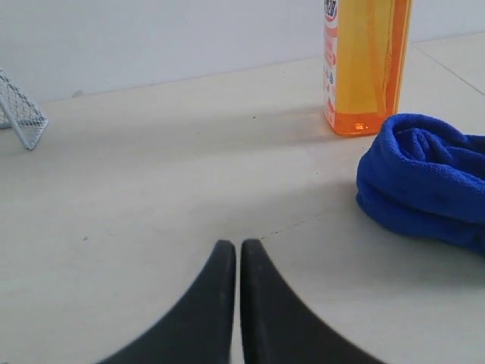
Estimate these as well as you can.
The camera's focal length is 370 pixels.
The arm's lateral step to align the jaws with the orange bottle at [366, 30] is 13.1 cm to the right.
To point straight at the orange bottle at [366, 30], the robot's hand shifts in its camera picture up.
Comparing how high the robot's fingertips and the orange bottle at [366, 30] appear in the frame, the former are lower.
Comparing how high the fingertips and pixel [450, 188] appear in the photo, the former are lower.
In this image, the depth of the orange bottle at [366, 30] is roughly 38.4 cm.
